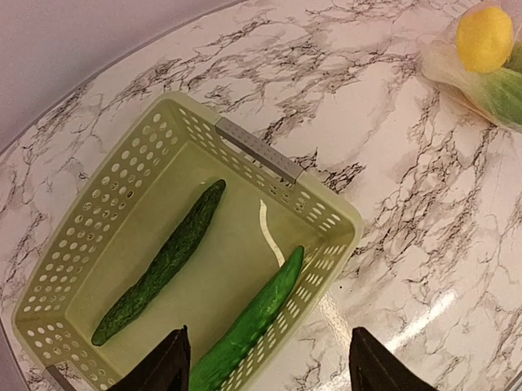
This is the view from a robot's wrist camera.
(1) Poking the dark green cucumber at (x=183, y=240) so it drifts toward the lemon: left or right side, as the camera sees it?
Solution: left
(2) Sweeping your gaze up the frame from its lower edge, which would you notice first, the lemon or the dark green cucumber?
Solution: the dark green cucumber
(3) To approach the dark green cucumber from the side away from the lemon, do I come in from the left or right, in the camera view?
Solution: left
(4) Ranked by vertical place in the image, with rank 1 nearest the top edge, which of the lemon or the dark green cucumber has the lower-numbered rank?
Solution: the lemon
